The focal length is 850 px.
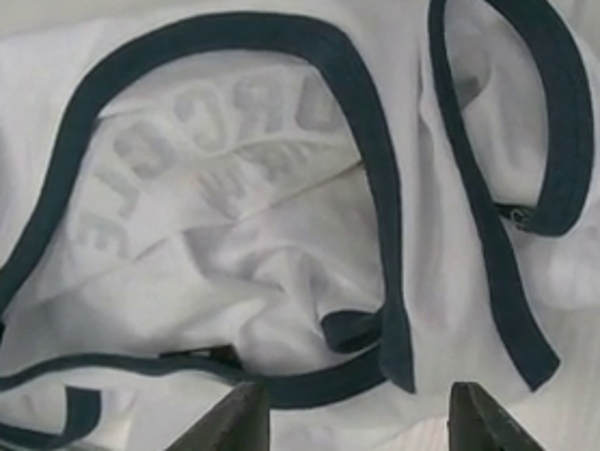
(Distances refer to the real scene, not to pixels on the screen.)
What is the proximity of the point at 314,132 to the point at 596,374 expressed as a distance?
15.8cm

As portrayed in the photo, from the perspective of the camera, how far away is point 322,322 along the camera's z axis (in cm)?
34.9

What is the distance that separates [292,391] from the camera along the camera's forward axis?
35.4 cm

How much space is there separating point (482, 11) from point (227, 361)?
17.9 centimetres

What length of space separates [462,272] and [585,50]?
94 mm

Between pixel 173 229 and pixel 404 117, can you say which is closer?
pixel 404 117

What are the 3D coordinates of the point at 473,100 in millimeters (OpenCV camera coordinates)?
(62, -44, 300)

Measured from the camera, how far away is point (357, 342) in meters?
0.34

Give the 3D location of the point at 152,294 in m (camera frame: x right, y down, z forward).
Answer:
(-0.061, 0.029, 0.356)

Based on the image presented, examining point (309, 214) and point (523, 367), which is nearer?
point (523, 367)

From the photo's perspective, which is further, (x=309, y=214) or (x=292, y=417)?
(x=292, y=417)

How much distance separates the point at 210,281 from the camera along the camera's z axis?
341 mm

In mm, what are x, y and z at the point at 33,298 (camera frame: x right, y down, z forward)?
(-112, 32, 366)

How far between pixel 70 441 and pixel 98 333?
6.9 centimetres

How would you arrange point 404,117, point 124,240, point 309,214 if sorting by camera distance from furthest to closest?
point 124,240 > point 309,214 > point 404,117

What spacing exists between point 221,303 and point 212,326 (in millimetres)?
19

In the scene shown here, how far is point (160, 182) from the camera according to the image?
0.34 metres

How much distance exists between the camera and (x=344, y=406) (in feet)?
1.23

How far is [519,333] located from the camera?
11.74 inches

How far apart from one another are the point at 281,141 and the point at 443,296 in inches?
3.20

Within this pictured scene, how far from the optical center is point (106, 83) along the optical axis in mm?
354

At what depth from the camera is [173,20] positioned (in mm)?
351

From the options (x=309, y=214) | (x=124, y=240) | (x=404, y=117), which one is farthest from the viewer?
(x=124, y=240)
